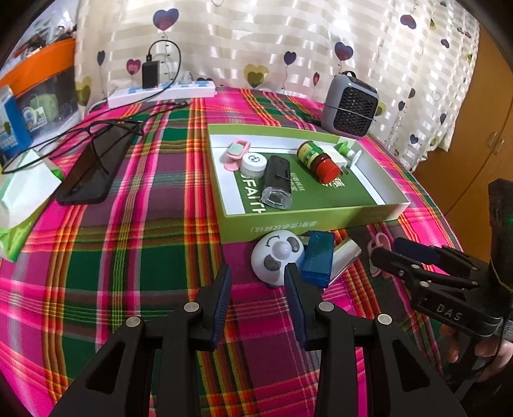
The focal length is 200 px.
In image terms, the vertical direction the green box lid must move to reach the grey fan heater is up.
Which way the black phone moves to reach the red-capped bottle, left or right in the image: right.
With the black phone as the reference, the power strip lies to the right in the picture.
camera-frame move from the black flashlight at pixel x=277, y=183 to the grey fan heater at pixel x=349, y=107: 6.3 in right, 7.0 in up and 4.8 in forward
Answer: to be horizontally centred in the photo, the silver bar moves left.
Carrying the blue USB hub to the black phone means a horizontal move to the left in the frame.
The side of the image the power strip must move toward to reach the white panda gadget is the right.
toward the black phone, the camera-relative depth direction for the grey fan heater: closer
